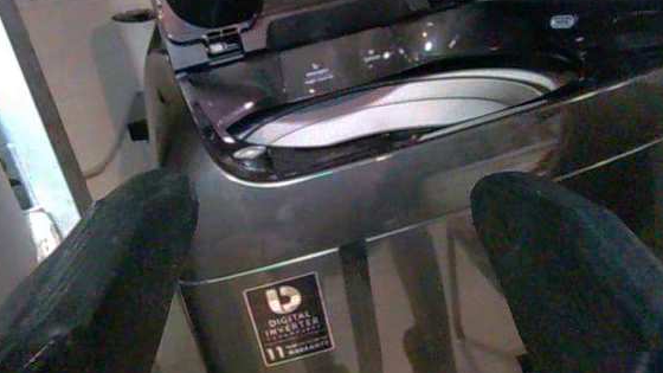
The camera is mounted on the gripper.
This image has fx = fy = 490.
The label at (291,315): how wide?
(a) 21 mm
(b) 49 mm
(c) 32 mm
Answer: b
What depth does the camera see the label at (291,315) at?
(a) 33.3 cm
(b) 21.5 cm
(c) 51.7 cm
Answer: a
